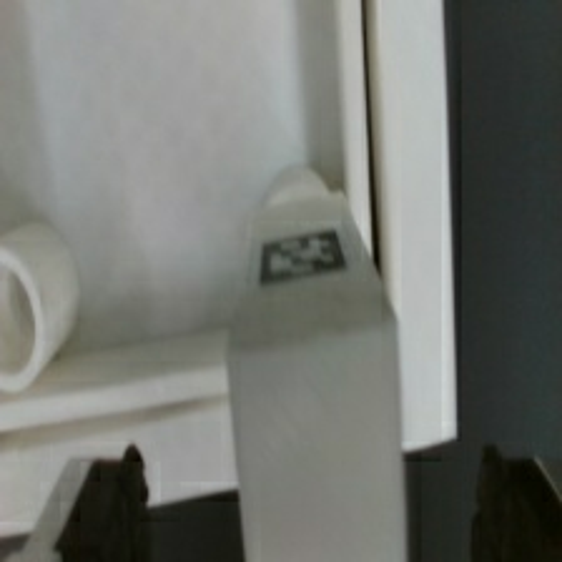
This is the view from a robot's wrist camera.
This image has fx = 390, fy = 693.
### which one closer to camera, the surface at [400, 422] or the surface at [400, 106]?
The surface at [400, 422].

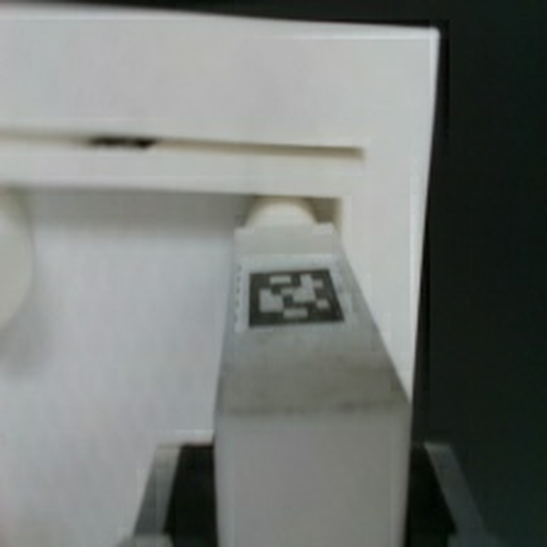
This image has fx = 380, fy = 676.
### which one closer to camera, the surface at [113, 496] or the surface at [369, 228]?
The surface at [369, 228].

